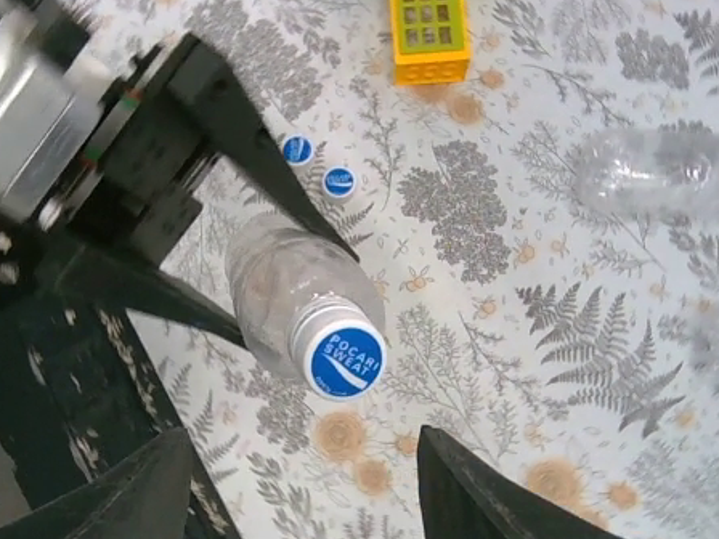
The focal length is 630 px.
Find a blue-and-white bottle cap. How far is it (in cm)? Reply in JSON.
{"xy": [339, 352], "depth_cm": 20.5}
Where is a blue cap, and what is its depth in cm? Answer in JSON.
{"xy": [300, 151], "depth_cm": 54.3}
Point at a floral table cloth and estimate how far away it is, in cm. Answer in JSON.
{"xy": [507, 286], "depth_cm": 52.8}
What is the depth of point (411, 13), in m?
0.542
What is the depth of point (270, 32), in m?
0.583
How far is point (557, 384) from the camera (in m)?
0.512
